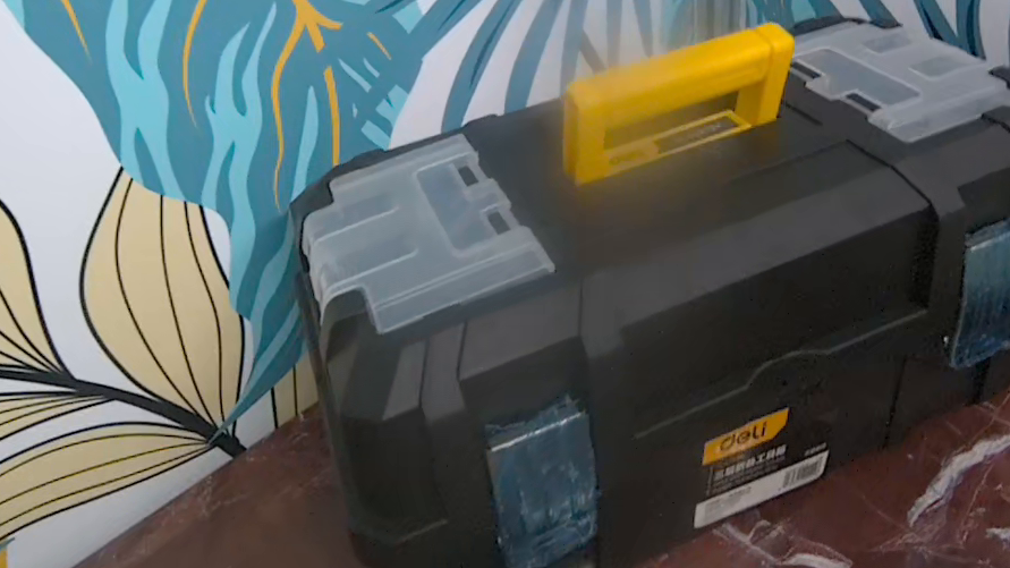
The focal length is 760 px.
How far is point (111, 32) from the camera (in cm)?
40.4
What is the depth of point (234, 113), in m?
0.462
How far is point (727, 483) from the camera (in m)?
0.404
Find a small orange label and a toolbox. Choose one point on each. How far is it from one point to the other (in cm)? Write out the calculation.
Small orange label: at (743, 439), depth ≈ 39.0 cm
Toolbox: at (644, 297), depth ≈ 33.1 cm
Difference across the image ≈ 9.8 cm
Depth difference = 39.0 - 33.1 = 5.9 cm
Straight-line distance = √(difference across the image² + depth difference²) = √(9.8² + 5.9²) = 11.4 cm
